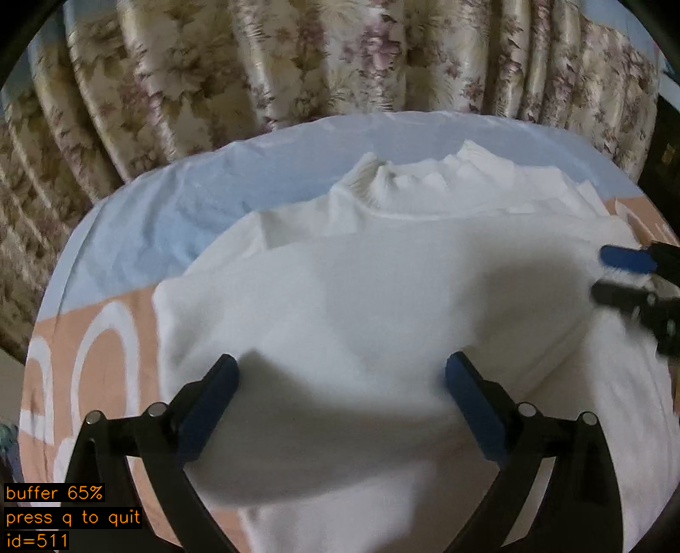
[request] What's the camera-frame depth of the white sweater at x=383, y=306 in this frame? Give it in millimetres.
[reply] 125 mm
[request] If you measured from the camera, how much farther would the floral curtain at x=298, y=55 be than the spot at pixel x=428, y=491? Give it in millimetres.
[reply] 299 mm
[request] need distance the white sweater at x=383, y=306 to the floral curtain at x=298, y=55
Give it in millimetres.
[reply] 539 mm
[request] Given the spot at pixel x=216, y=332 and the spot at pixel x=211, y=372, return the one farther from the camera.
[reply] the spot at pixel x=216, y=332
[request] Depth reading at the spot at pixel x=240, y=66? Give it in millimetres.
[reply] 380 mm
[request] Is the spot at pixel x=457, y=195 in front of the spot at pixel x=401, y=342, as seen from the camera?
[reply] nope
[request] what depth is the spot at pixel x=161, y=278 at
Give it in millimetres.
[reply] 172 mm
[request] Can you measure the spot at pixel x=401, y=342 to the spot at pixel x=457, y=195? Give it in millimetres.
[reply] 143 mm
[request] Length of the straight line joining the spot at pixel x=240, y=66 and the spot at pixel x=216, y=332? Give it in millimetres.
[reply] 558 mm
